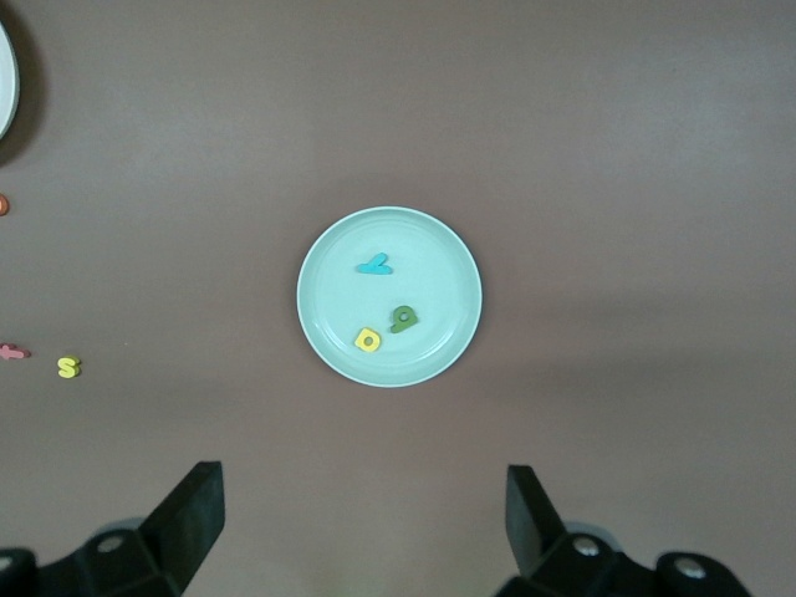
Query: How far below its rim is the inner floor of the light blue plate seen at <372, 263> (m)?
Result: 0.02
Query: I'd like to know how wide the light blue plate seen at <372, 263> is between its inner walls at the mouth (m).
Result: 0.19
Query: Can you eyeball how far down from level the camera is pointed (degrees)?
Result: 79
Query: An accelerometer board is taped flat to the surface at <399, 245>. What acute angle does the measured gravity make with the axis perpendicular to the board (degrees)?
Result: 4
